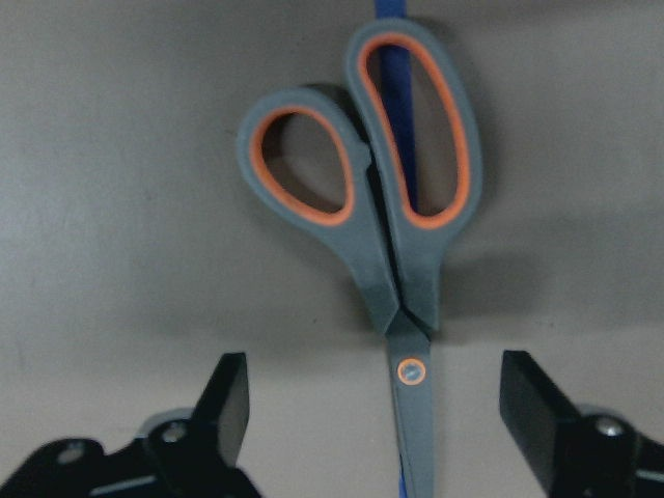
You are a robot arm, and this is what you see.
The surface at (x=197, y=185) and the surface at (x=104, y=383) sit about 9.0 centimetres from each other.
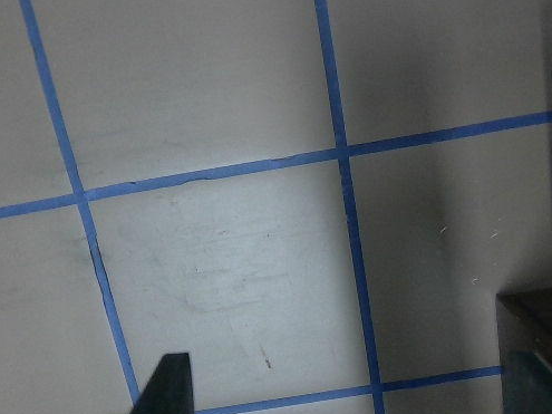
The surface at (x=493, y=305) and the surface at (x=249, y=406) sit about 25.9 centimetres from each other.
